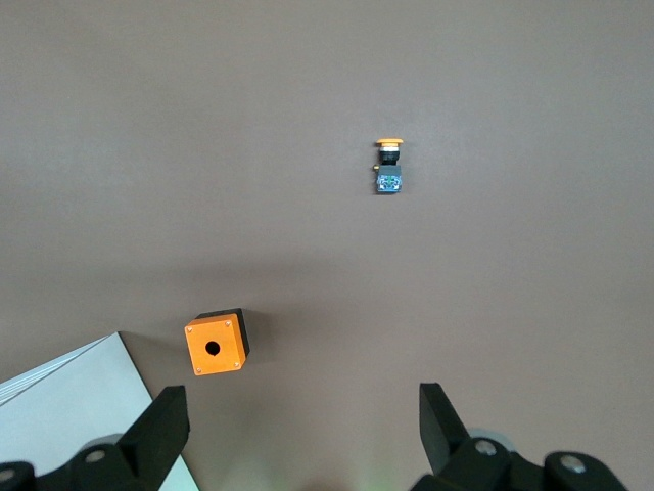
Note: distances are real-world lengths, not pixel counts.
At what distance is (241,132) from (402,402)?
0.503 metres

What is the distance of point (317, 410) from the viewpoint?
0.659m

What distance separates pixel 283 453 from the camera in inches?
26.43

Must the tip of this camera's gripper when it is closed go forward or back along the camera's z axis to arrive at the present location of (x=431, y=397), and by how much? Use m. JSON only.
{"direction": "back", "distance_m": 0.028}

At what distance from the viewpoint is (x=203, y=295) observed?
63.6 centimetres

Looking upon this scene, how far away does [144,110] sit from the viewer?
59.8 cm

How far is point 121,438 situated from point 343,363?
0.554 metres

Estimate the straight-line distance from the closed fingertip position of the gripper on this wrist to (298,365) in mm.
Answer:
504

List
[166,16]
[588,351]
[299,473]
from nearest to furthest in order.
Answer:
[166,16] → [588,351] → [299,473]

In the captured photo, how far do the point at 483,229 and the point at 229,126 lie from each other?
42.0cm

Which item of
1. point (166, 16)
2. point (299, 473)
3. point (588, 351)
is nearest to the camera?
point (166, 16)

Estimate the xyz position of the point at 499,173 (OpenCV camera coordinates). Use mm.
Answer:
(257, -112, 596)

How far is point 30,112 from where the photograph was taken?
0.601 metres

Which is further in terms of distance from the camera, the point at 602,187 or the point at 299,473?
the point at 299,473

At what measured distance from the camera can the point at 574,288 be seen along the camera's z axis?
0.617m

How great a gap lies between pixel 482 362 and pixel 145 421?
0.615m

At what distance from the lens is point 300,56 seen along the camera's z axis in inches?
22.84

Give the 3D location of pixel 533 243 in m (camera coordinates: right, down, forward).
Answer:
(0.317, -0.005, 0.610)

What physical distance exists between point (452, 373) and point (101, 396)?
528mm

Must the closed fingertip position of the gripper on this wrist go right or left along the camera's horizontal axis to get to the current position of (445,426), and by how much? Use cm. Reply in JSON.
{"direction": "right", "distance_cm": 4.6}

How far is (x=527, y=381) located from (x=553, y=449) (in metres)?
0.132

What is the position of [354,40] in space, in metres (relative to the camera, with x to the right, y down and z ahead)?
(0.036, -0.302, 0.575)

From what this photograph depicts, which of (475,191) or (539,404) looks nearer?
(475,191)

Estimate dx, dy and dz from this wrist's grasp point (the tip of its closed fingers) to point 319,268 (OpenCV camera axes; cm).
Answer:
(-0.5, -2.6, 46.1)

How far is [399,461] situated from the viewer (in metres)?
0.668

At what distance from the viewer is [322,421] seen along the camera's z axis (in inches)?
26.03
